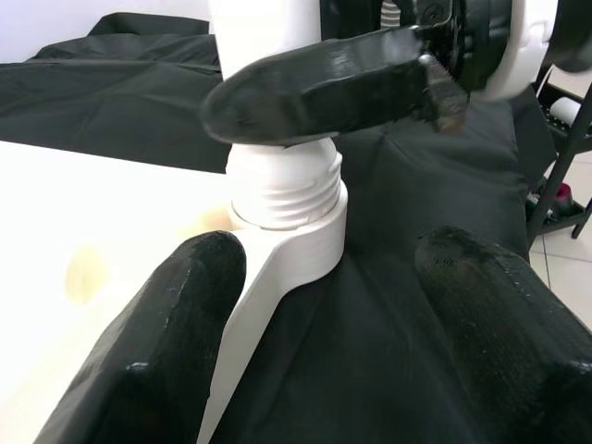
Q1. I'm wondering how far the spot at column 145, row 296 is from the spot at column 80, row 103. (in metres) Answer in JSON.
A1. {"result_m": 0.419}

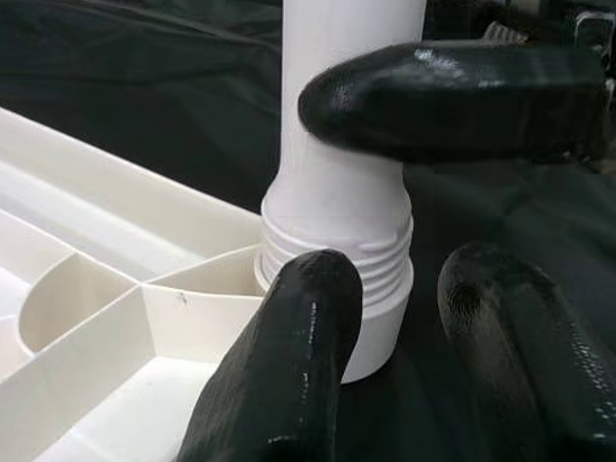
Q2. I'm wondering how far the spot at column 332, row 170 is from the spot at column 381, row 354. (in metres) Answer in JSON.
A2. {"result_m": 0.074}

